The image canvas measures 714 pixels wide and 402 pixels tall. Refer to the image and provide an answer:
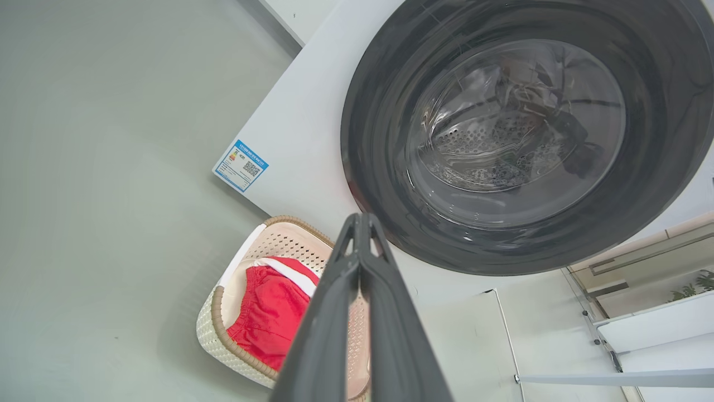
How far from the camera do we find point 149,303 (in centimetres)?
40.0

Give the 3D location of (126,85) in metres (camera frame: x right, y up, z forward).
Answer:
(-0.466, 0.262, 0.524)

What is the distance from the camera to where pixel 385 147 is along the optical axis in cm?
40.8

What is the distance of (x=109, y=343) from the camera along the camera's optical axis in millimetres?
345

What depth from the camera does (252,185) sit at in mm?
540

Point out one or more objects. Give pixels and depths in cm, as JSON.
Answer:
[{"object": "laundry basket", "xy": [223, 329], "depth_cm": 33.5}]

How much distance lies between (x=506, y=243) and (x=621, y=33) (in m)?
0.330

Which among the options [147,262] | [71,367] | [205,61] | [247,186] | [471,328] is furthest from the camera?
[471,328]

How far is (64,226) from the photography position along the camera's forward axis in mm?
365

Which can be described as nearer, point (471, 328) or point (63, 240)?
point (63, 240)

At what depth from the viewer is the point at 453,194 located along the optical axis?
1.591ft

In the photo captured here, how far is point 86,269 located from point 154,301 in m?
0.099

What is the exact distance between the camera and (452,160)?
45.6 cm

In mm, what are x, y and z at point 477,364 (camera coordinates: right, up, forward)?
(422, -528, 954)

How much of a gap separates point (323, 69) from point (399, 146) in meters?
0.154

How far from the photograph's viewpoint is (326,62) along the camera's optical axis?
1.213 ft

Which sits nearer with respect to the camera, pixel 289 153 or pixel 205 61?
pixel 289 153

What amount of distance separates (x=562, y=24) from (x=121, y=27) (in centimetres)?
83.5
